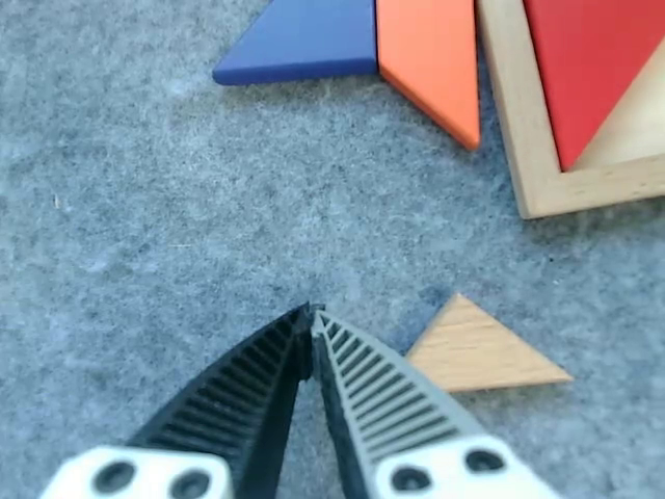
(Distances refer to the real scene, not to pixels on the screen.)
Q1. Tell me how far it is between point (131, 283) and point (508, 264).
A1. Around 0.104 metres.

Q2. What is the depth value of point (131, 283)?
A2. Around 0.135 metres.

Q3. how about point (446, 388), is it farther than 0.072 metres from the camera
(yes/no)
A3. Yes.

